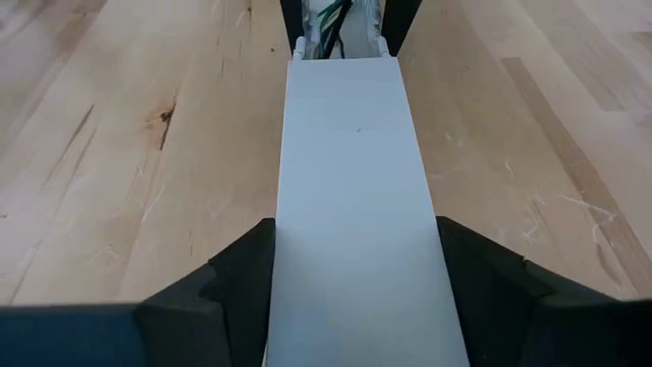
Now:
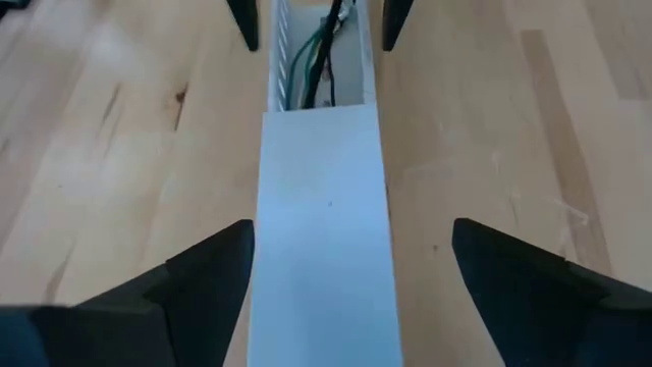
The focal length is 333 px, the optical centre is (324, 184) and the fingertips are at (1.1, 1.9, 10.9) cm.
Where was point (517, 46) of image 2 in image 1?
[500, 70]
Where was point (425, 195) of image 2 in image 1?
[444, 200]
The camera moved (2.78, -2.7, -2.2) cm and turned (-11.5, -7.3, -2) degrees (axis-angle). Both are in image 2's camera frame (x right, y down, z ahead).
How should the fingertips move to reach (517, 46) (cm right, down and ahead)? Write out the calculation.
In image 1: (500, 70)
Lens distortion: small
With the camera's turn undone = (500, 70) rotated by (11.5, 7.3, 2) degrees = (587, -17)
Parallax in x = 587 - 517 = 70 px
Pixels from centre = 587 - 324 = 263 px
Depth = (focal length · move right - pixels from centre · move ahead) / parallax = (333 · 2.78 - 263 · (-2.2)) / 70 = (925.74 - (-578.6)) / 70 = 1504.34 / 70 = 21.5 cm
Right of the camera ≈ 12.6 cm
Down from the camera ≈ -9.0 cm
Offset = (right, down, depth) - fingertips = (12.6, -9.0, 21.5) - (1.1, 1.9, 10.9) = (11.5, -10.9, 10.6) cm
Is that point where the fingertips would close? no
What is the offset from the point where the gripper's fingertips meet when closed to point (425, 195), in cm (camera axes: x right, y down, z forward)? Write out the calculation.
In image 1: (444, 200)
Lens distortion: small
With the camera's turn undone = (444, 200) rotated by (11.5, 7.3, 2) degrees = (497, 137)
Parallax in x = 497 - 425 = 72 px
Pixels from centre = 497 - 324 = 173 px
Depth = (focal length · move right - pixels from centre · move ahead) / parallax = (333 · 2.78 - 173 · (-2.2)) / 72 = (925.74 - (-380.6)) / 72 = 1306.34 / 72 = 18.1 cm
Right of the camera = (x - centre x) · depth / focal length = (425 - 324) · 18.1 / 333 = 5.5 cm
Down from the camera = (y - centre y) · depth / focal length = (195 - 184) · 18.1 / 333 = 0.6 cm
Offset = (right, down, depth) - fingertips = (5.5, 0.6, 18.1) - (1.1, 1.9, 10.9) = (4.4, -1.3, 7.2) cm
Is that point where the fingertips would close? no
